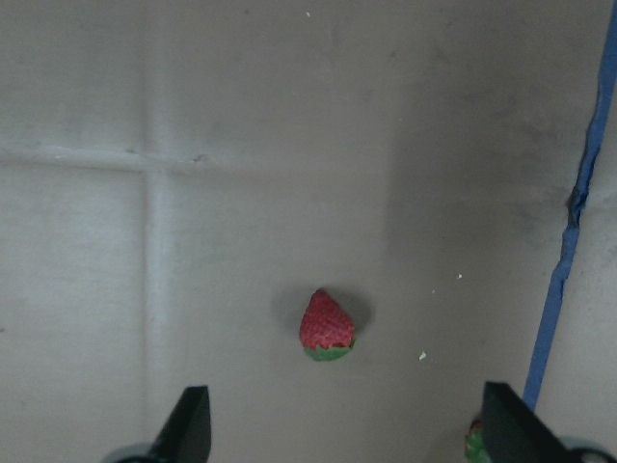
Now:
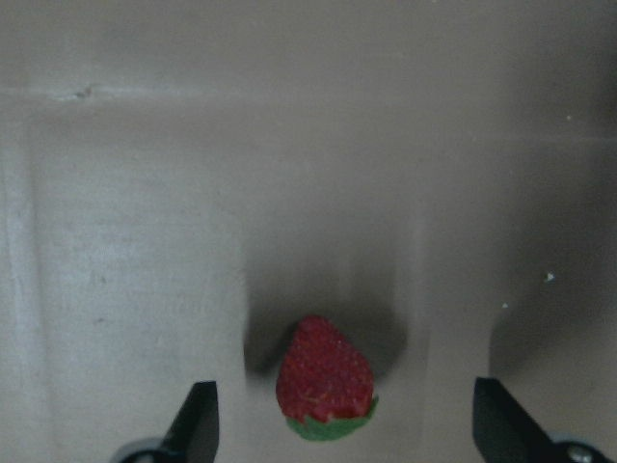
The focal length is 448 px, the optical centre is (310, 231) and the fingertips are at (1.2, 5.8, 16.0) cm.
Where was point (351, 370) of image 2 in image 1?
[342, 322]
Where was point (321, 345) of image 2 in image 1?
[325, 307]
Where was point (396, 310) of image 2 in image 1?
[369, 291]
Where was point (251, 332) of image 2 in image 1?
[284, 300]
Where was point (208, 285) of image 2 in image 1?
[261, 272]
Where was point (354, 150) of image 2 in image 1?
[350, 199]
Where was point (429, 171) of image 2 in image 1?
[391, 212]
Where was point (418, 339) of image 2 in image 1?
[381, 308]
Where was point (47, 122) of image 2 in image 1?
[175, 175]
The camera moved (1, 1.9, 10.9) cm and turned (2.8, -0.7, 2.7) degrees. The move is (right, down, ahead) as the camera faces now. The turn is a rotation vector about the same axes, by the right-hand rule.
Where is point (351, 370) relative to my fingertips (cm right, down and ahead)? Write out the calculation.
Same point in image 1: (342, 322)
Lens distortion: small
Without the rotation = (342, 322) rotated by (-2.8, 0.7, -2.7) degrees = (353, 343)
Parallax in y = 343 - 370 = -27 px
Pixels from centre = 343 - 231 = 112 px
Depth = (focal length * move down - pixels from centre * move ahead) / parallax = (448 * 1.9 - 112 * 10.9) / (-27) = (851.2 - 1220.8) / (-27) = -369.6 / (-27) = 13.7 cm
Right of the camera = (x - centre x) * depth / focal length = (351 - 310) * 13.7 / 448 = 1.3 cm
Down from the camera = (y - centre y) * depth / focal length = (370 - 231) * 13.7 / 448 = 4.3 cm
Offset = (right, down, depth) - fingertips = (1.3, 4.3, 13.7) - (1.2, 5.8, 16.0) = (0.1, -1.5, -2.3) cm
Between the fingers? maybe
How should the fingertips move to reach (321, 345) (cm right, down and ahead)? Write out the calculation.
Same point in image 1: (325, 307)
Lens distortion: small, but there's too little parallax to triangulate reliably
Estimated depth ~ 14.2 cm
Right of the camera = (x - centre x) * depth / focal length = (321 - 310) * 14.2 / 448 = 0.3 cm
Down from the camera = (y - centre y) * depth / focal length = (345 - 231) * 14.2 / 448 = 3.6 cm
Offset = (right, down, depth) - fingertips = (0.3, 3.6, 14.2) - (1.2, 5.8, 16.0) = (-0.9, -2.2, -1.8) cm
Between the fingers? no
